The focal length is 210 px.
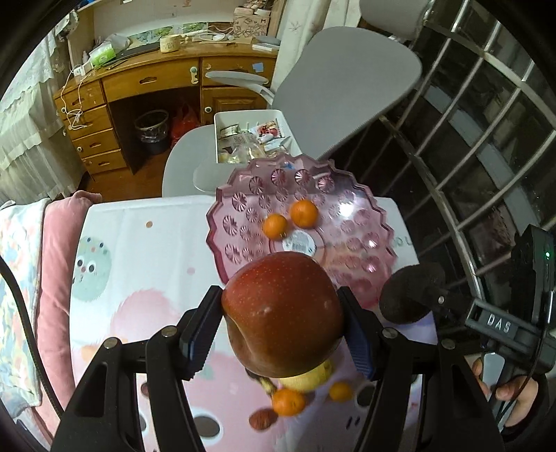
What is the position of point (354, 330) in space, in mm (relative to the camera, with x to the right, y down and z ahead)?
(35, 43, 86)

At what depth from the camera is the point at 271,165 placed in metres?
0.34

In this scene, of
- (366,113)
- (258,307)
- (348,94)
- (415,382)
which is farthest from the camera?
(348,94)

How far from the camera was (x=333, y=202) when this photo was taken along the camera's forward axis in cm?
36.8

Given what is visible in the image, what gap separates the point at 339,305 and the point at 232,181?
25.5 centimetres

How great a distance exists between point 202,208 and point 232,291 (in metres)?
0.28

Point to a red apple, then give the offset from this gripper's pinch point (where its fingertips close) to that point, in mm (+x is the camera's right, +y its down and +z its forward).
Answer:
(281, 313), offset (2, -3, -47)

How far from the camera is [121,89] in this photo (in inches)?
23.97

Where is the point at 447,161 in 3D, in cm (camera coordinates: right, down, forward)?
(42.1, -18.4, 38.1)

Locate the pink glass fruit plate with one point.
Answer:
(240,223)

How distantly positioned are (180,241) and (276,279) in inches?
10.61

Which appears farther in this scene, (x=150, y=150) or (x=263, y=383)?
(x=150, y=150)

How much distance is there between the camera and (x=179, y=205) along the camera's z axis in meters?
0.34

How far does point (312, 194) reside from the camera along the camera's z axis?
1.226ft

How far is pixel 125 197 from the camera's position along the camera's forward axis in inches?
40.99

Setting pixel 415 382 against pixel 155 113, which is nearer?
pixel 415 382

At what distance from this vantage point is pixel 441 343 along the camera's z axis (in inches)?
2.41

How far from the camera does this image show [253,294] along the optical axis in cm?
8.8

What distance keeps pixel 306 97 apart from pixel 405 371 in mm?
654
